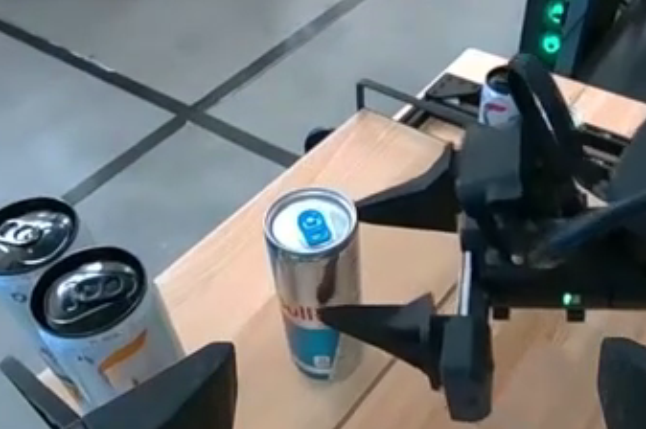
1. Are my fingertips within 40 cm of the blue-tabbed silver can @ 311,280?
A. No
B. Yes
B
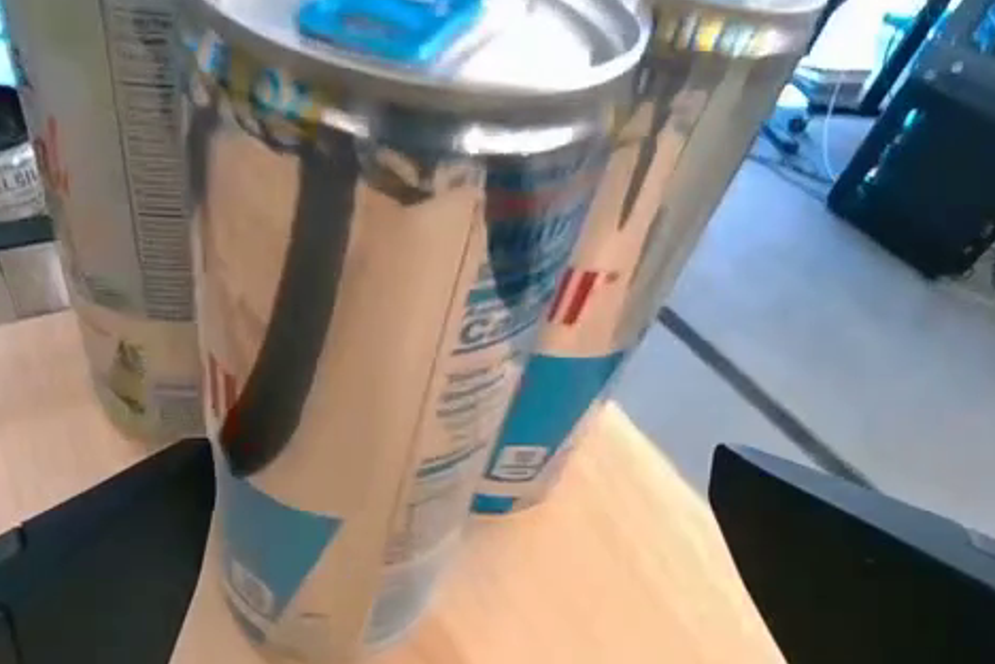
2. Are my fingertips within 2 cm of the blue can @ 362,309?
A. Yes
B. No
B
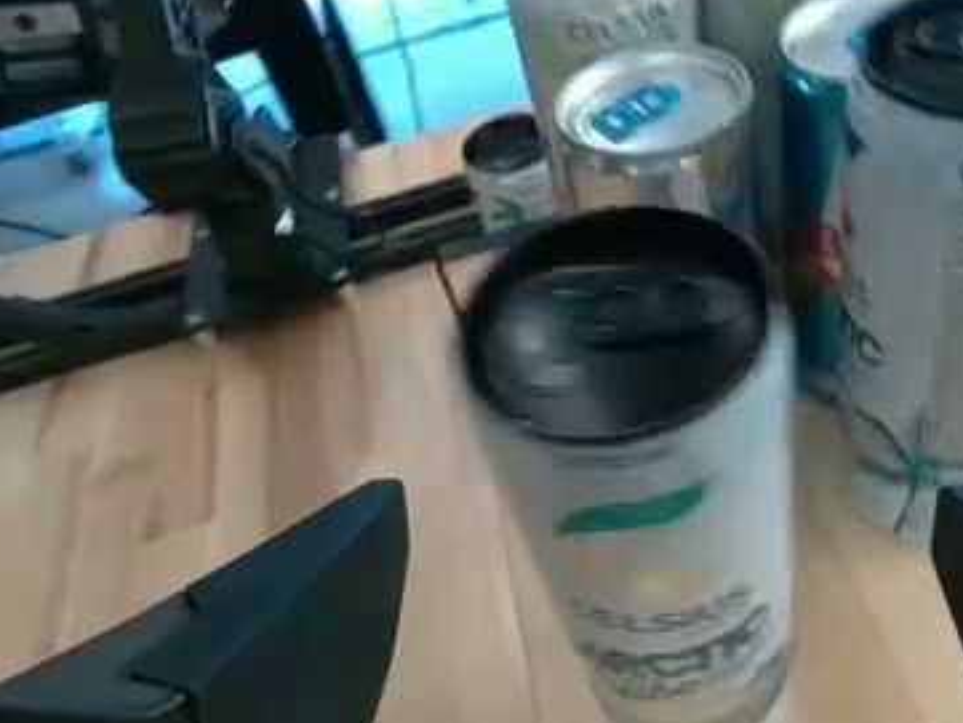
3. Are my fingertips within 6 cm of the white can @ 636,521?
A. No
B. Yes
B
